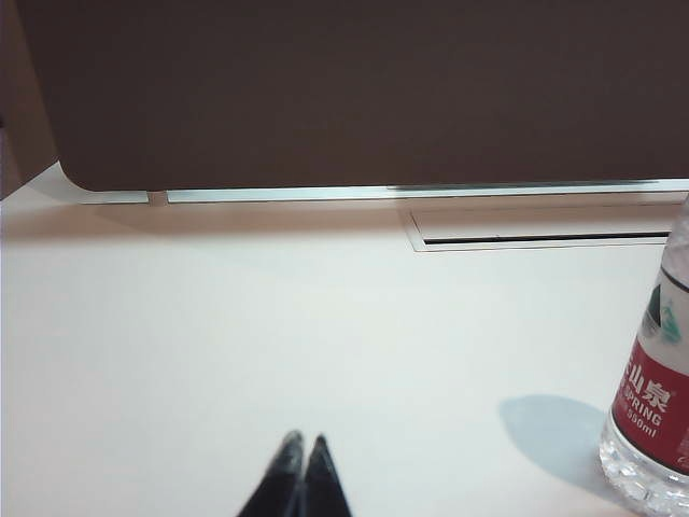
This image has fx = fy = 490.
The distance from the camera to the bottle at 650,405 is 8.7 inches.
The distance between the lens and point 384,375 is 13.6 inches.
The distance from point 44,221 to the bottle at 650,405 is 24.1 inches.
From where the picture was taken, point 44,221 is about 22.4 inches away.
